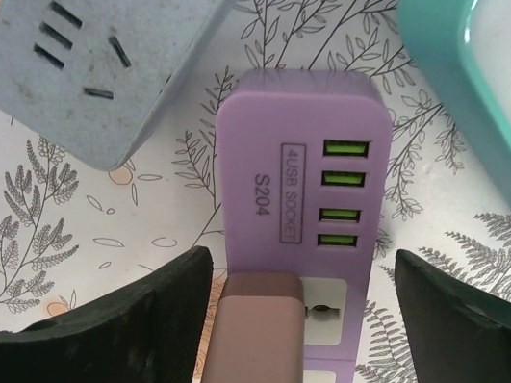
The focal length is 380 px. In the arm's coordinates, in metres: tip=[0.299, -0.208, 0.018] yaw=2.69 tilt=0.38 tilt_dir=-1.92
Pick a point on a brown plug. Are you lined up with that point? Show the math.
Brown plug: at (250, 361)
Where the gripper would land: (301, 256)
Gap right in the picture ≈ -0.010 m
Gap up in the picture ≈ 0.005 m (measured parallel to the ground, though from here the point appears below the landing spot)
Picture right, in the arm's axes = (cos(yaw), sin(yaw)) = (cos(2.69), sin(2.69)) = (-0.900, 0.436)
Picture up, in the arm's axes = (-sin(yaw), cos(yaw)) = (-0.436, -0.900)
Move = gap right · picture right + gap up · picture up = -0.010 · (-0.900, 0.436) + 0.005 · (-0.436, -0.900) = (0.007, -0.009) m
Goal = tip + move = (0.299, -0.208) + (0.007, -0.009) = (0.306, -0.217) m
Length of the move = √(0.007² + (-0.009)²) = 0.011 m
Lined up (within 0.02 m)? 0.011 < 0.02, so yes
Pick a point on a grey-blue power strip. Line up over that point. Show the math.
Grey-blue power strip: at (90, 64)
Where the gripper would land: (301, 256)
Gap right in the picture ≈ -0.054 m
Gap up in the picture ≈ 0.074 m
Picture right, in the arm's axes = (cos(yaw), sin(yaw)) = (cos(2.69), sin(2.69)) = (-0.900, 0.436)
Picture up, in the arm's axes = (-sin(yaw), cos(yaw)) = (-0.436, -0.900)
Move = gap right · picture right + gap up · picture up = -0.054 · (-0.900, 0.436) + 0.074 · (-0.436, -0.900) = (0.016, -0.090) m
Goal = tip + move = (0.299, -0.208) + (0.016, -0.090) = (0.315, -0.298) m
Length of the move = √(0.016² + (-0.090)²) = 0.091 m
Lined up to begin with (within 0.02 m)? 0.091 ≥ 0.02, so no
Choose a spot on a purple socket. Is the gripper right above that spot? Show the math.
Purple socket: at (302, 169)
Where the gripper would land: (301, 256)
Gap right in the picture ≈ 0.001 m
Gap up in the picture ≈ 0.045 m
Picture right, in the arm's axes = (cos(yaw), sin(yaw)) = (cos(2.69), sin(2.69)) = (-0.900, 0.436)
Picture up, in the arm's axes = (-sin(yaw), cos(yaw)) = (-0.436, -0.900)
Move = gap right · picture right + gap up · picture up = 0.001 · (-0.900, 0.436) + 0.045 · (-0.436, -0.900) = (-0.021, -0.040) m
Goal = tip + move = (0.299, -0.208) + (-0.021, -0.040) = (0.278, -0.248) m
Length of the move = √((-0.021)² + (-0.040)²) = 0.045 m
Lined up (within 0.02 m)? 0.045 ≥ 0.02, so no
